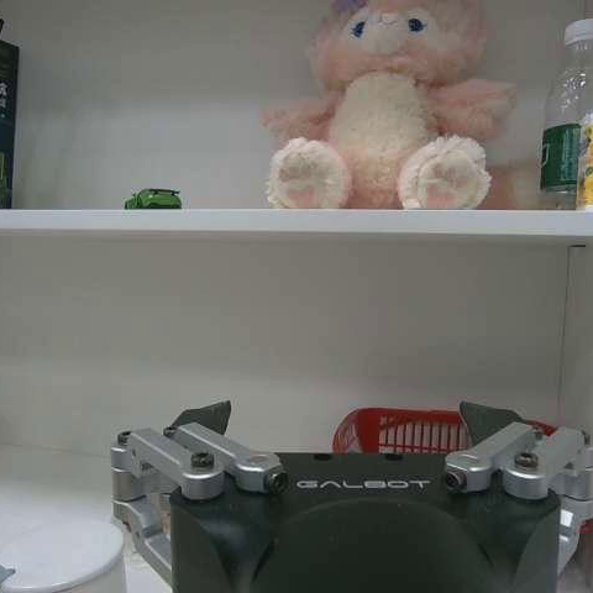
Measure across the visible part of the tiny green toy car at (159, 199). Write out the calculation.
True size ~ 4.8 cm
Edge pixels: (130, 199), (179, 199)
Size in the image = 179 - 130 = 49 px
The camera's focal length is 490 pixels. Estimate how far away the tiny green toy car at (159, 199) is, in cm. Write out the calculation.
Distance = focal length * true size / size in the image = 490 * 4.8 / 49 = 48.0 cm
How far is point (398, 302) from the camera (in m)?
0.619
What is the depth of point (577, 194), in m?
0.407
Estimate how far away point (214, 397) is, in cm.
68.3
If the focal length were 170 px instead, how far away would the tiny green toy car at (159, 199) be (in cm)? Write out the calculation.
Distance = focal length * true size / size in the image = 170 * 4.8 / 49 = 16.7 cm
